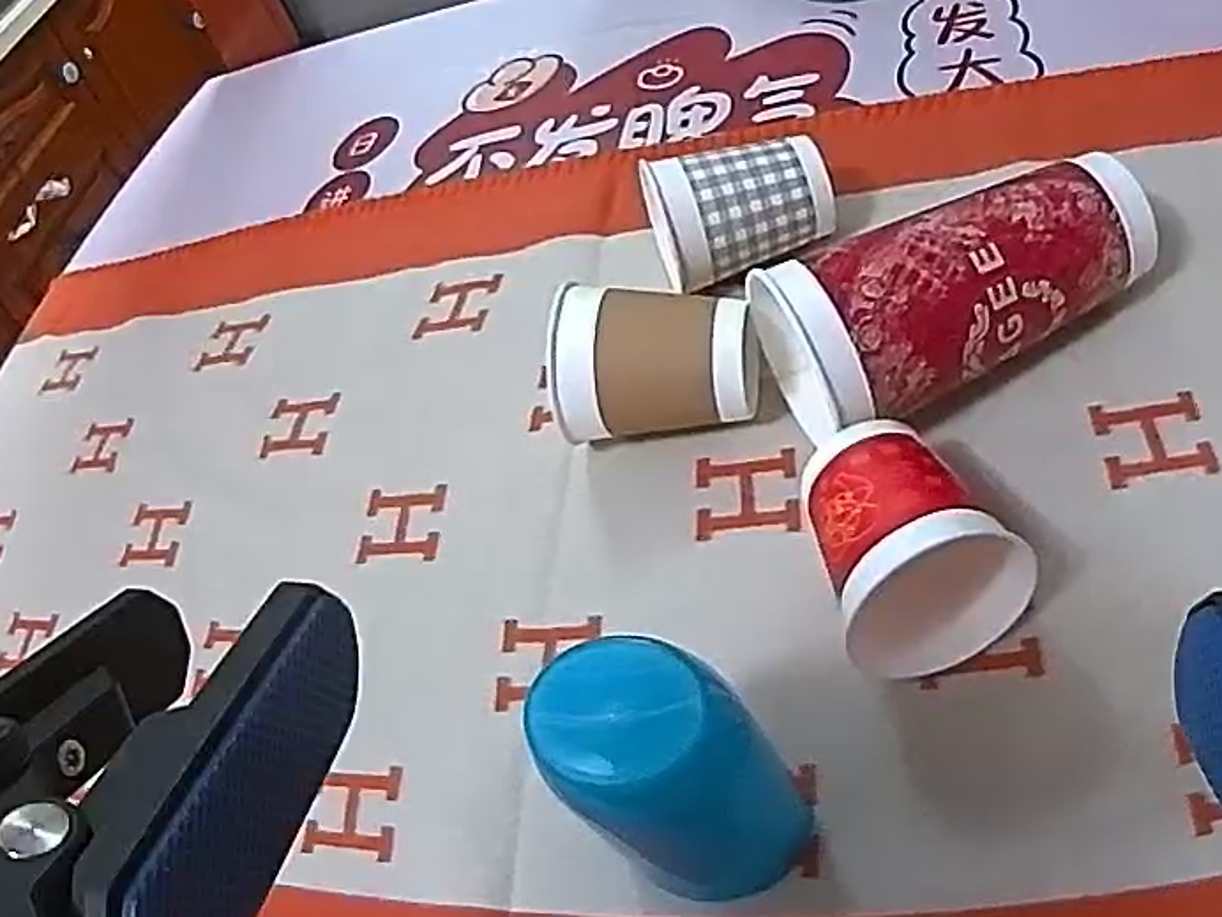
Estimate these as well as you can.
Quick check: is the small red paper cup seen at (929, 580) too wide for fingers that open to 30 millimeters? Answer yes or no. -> yes
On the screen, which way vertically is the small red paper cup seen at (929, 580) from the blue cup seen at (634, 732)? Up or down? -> up
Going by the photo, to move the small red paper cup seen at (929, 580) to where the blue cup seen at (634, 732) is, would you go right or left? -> left
